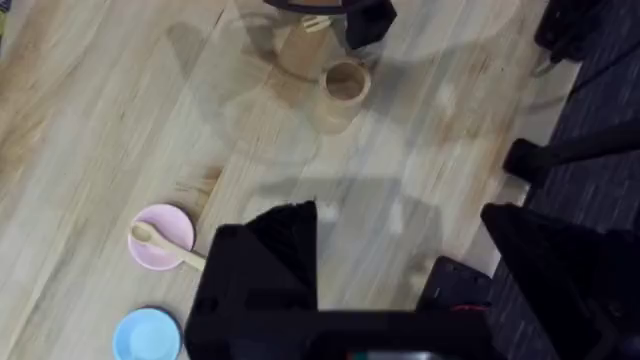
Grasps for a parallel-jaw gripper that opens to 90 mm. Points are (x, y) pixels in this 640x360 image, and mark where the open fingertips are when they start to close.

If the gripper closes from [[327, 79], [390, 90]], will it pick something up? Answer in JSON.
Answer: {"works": false, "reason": "finger_hits_object"}

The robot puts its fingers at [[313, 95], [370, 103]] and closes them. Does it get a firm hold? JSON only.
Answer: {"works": true}

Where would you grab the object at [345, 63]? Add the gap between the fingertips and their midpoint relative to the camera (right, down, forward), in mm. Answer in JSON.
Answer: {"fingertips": [[311, 83], [374, 97]], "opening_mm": 77, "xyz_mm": [31, -111, 434]}

